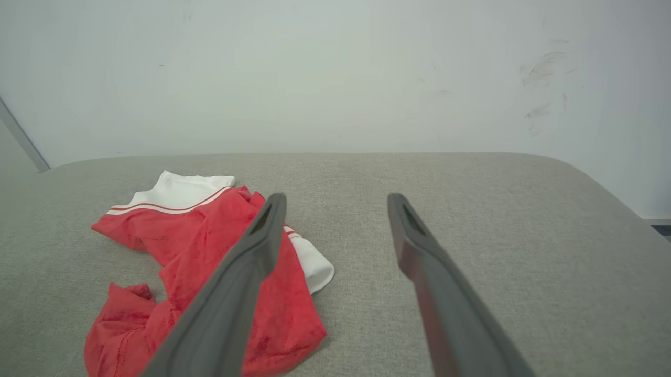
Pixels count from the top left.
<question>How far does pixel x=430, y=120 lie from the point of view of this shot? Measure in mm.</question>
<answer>589</answer>
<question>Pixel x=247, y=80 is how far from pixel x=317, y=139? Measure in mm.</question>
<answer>211</answer>
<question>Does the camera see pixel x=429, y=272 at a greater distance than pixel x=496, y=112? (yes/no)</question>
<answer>no</answer>
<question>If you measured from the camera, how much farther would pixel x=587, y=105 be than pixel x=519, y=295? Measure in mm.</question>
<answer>305</answer>
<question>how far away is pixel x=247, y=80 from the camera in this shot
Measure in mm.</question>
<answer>591</answer>
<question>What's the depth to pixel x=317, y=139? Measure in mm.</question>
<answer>648</answer>
